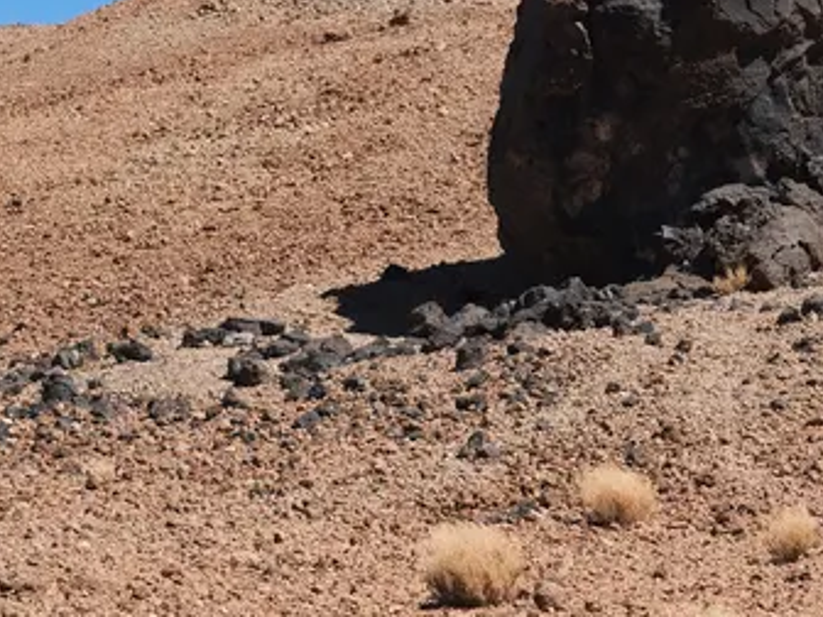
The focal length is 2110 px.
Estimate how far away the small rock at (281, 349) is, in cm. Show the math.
Endpoints: (258, 350), (302, 346)
Real size ≈ 30.9 cm
Apparent size = √((302 - 258)² + (350 - 346)²) = 44 px
Depth = focal length · real size / apparent size = 2110 · 30.9 / 44 = 1481.8 cm
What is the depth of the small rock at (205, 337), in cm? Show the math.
Endpoints: (181, 338), (226, 335)
Real size ≈ 33.3 cm
Apparent size = √((226 - 181)² + (338 - 335)²) = 45 px
Depth = focal length · real size / apparent size = 2110 · 33.3 / 45 = 1561.4 cm
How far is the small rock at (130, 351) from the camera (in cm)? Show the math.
Endpoints: (107, 350), (152, 350)
Real size ≈ 33.4 cm
Apparent size = 152 - 107 = 45 px
Depth = focal length · real size / apparent size = 2110 · 33.4 / 45 = 1566.1 cm
